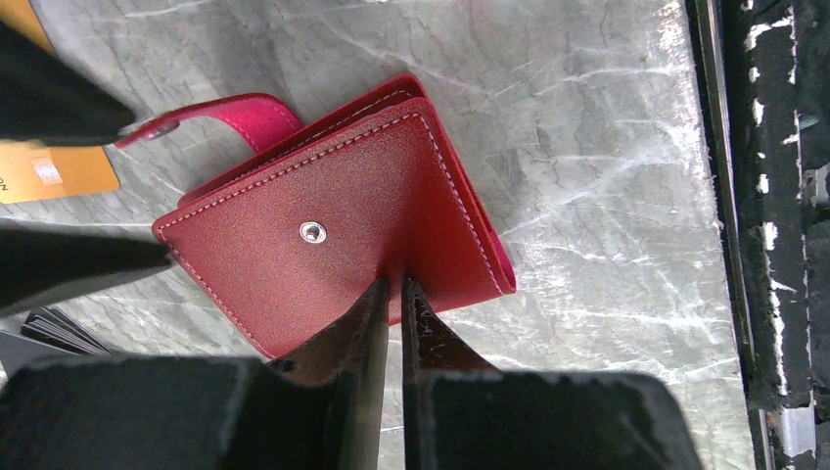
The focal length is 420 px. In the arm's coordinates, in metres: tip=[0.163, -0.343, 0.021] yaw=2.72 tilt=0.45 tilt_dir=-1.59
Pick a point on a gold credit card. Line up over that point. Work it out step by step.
Gold credit card: pixel (56, 171)
Where the gripper would land: (404, 268)
Error right in the image ≈ -0.137 m
Error up in the image ≈ 0.031 m
Image right, in the arm's axes = (cos(yaw), sin(yaw)) = (cos(2.72), sin(2.72)) = (-0.912, 0.409)
Image up, in the arm's axes = (-sin(yaw), cos(yaw)) = (-0.409, -0.912)
Move = error right × image right + error up × image up = -0.137 × (-0.912, 0.409) + 0.031 × (-0.409, -0.912) = (0.112, -0.084) m
Target = tip + move = (0.163, -0.343) + (0.112, -0.084) = (0.275, -0.427) m
Distance to move = √(0.112² + (-0.084)²) = 0.140 m
Lined up before the move (within 0.02 m)? 0.140 ≥ 0.02, so no
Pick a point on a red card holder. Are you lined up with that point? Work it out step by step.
Red card holder: pixel (361, 178)
Where the gripper would land: (404, 268)
Error right in the image ≈ -0.008 m
Error up in the image ≈ 0.042 m
Image right, in the arm's axes = (cos(yaw), sin(yaw)) = (cos(2.72), sin(2.72)) = (-0.912, 0.409)
Image up, in the arm's axes = (-sin(yaw), cos(yaw)) = (-0.409, -0.912)
Move = error right × image right + error up × image up = -0.008 × (-0.912, 0.409) + 0.042 × (-0.409, -0.912) = (-0.010, -0.042) m
Target = tip + move = (0.163, -0.343) + (-0.010, -0.042) = (0.153, -0.385) m
Distance to move = √((-0.010)² + (-0.042)²) = 0.043 m
Lined up (within 0.02 m)? 0.043 ≥ 0.02, so no
